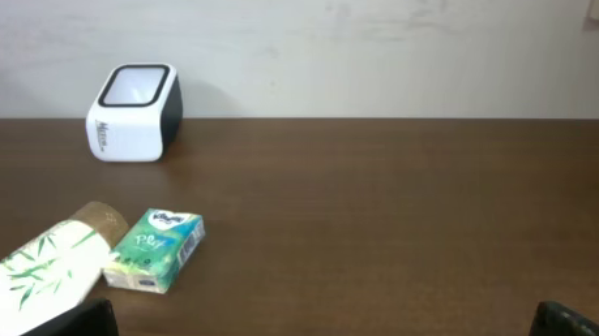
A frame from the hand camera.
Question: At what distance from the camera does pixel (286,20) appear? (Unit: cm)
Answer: That's 56.6 centimeters.

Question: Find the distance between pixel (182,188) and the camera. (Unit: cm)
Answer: Around 47.1 centimeters.

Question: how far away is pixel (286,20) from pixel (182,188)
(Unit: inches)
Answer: About 10.4 inches.

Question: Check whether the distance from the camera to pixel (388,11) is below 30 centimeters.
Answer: no

